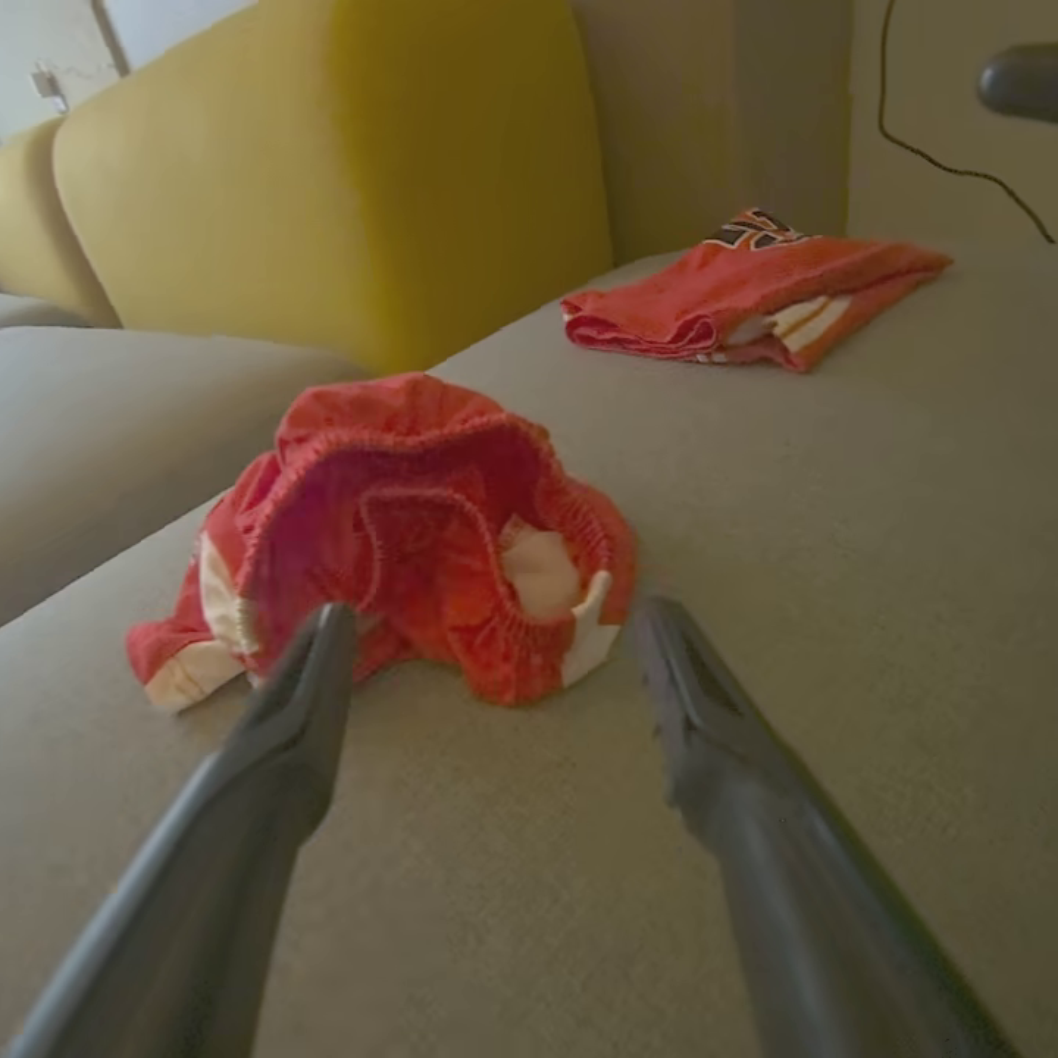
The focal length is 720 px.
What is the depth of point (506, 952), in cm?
18.8
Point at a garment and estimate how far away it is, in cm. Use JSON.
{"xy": [412, 516], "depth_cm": 25.2}
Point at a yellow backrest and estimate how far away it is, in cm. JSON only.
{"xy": [334, 181], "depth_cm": 73.0}
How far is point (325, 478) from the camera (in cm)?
24.2
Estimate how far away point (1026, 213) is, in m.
0.735
